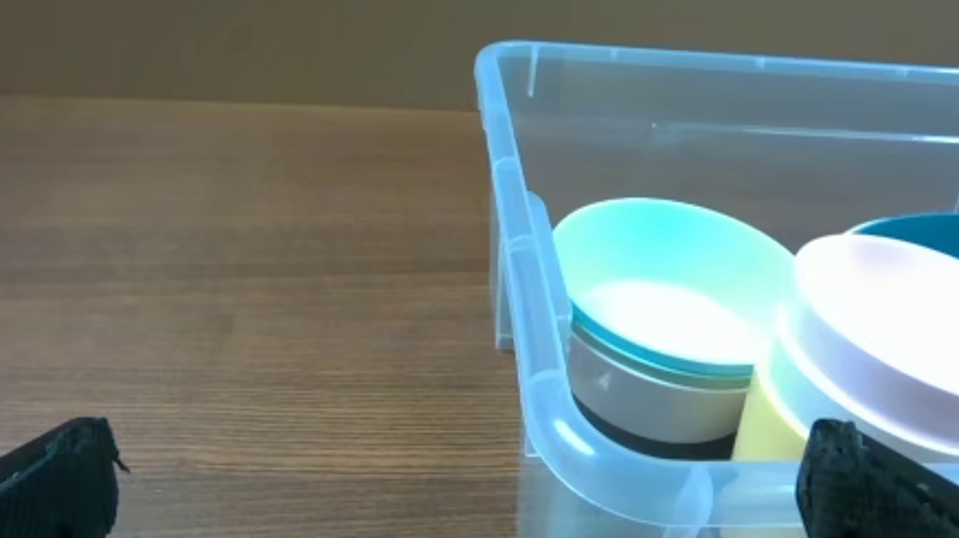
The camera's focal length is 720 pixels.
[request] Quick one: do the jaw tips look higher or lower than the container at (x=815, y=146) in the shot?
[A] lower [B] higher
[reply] A
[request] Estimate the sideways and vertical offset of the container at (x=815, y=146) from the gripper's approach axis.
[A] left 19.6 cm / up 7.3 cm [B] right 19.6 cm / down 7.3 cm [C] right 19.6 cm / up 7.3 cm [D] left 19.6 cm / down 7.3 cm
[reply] B
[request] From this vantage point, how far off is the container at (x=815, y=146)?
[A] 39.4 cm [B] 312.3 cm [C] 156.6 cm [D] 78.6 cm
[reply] A
